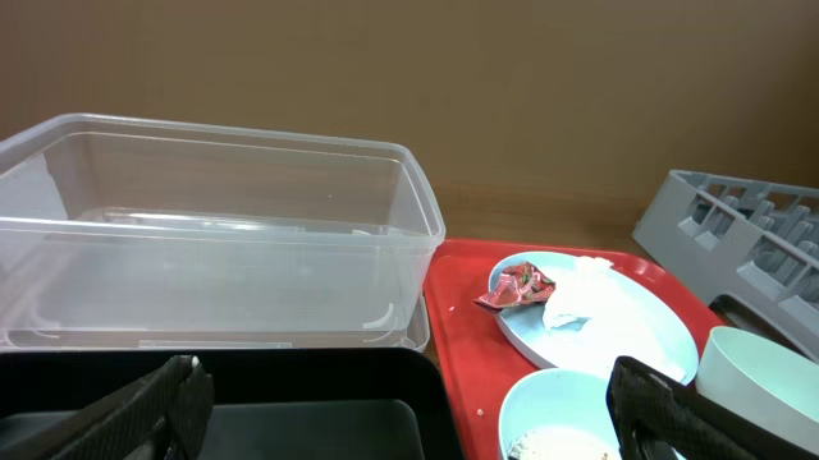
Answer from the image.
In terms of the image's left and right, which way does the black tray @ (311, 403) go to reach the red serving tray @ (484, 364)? right
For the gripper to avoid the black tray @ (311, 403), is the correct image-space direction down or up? up
